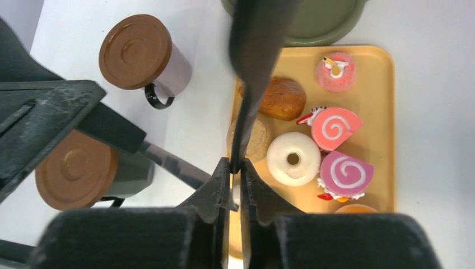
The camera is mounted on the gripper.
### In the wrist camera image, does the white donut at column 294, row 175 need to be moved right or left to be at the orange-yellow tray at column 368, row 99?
right

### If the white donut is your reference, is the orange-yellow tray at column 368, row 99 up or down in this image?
up

